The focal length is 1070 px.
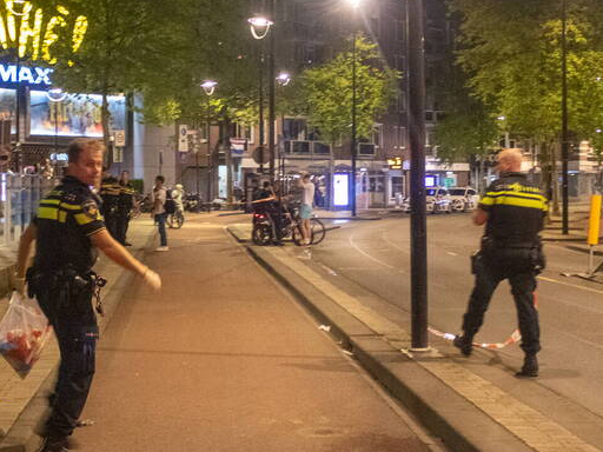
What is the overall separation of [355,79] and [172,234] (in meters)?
26.9

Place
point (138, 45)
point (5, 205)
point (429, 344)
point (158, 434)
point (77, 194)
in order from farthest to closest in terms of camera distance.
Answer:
point (138, 45) > point (5, 205) > point (429, 344) > point (158, 434) > point (77, 194)

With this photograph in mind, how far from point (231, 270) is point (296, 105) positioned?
44.3 meters

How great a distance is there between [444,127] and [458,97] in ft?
6.89

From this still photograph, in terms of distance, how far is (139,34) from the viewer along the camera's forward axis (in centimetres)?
3570

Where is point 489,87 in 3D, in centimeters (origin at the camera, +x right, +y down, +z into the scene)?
(729, -538, 4162)

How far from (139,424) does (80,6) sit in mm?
30212

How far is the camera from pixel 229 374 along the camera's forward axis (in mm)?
9032

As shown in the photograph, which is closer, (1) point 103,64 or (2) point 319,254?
(2) point 319,254

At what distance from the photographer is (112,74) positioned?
119 feet

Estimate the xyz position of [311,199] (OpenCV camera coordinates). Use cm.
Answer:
(25, -68, 2741)

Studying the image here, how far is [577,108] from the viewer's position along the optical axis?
3884cm

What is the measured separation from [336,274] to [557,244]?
1268 centimetres

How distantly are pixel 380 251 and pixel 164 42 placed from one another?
46.7ft

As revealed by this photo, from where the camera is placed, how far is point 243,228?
3668 cm

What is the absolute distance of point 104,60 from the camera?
3578 centimetres

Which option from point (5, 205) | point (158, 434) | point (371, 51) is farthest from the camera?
point (371, 51)

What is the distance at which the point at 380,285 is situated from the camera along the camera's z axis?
57.5 ft

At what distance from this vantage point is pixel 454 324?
1262 cm

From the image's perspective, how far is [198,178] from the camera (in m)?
66.7

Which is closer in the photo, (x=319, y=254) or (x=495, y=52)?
(x=319, y=254)

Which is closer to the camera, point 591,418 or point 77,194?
point 77,194

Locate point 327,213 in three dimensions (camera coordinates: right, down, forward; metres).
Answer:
(1.45, -0.69, 59.18)
